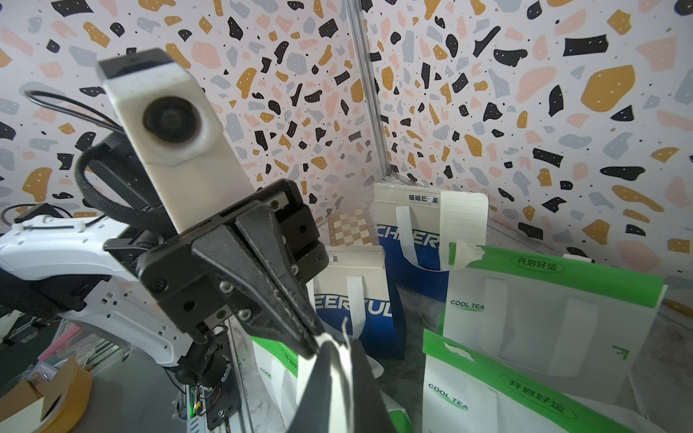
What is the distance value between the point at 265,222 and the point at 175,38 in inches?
25.61

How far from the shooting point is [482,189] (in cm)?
66.2

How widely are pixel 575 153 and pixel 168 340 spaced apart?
0.821 metres

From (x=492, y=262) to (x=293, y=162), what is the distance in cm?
64.1

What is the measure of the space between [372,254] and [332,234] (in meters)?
0.408

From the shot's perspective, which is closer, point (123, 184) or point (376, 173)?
point (123, 184)

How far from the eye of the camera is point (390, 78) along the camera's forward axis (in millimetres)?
728

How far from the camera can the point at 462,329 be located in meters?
0.359

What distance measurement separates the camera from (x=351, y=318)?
0.383m

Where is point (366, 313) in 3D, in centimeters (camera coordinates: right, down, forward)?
(4.1, 15.2, 40.1)

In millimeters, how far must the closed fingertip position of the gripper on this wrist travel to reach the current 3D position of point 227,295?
77

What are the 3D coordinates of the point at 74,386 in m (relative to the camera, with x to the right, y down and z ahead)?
(-0.650, 0.390, 0.590)

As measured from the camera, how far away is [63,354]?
76.6 centimetres

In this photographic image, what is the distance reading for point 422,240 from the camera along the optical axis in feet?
1.513

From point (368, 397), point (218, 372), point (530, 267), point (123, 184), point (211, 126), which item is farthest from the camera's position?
point (218, 372)

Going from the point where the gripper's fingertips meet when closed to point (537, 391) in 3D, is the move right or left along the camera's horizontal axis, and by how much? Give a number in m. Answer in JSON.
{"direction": "right", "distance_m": 0.163}

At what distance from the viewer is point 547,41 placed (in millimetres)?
400

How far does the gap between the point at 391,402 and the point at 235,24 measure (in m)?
0.785

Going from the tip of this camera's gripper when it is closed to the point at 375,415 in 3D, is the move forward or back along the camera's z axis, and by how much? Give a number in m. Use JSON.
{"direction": "back", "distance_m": 0.034}

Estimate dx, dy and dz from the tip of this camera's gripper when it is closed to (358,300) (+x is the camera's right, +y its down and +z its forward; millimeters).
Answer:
(27, 74, 285)

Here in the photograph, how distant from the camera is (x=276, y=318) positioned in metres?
0.098

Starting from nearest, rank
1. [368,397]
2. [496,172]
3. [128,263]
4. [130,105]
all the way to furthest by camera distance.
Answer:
1. [368,397]
2. [130,105]
3. [128,263]
4. [496,172]

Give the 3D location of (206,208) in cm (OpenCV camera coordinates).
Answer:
(-7.8, -0.3, 14.0)

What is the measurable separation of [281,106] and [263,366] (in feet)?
2.047

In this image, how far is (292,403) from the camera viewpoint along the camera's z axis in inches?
12.06

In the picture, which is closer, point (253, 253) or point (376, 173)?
point (253, 253)

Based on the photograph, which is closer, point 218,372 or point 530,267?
point 530,267
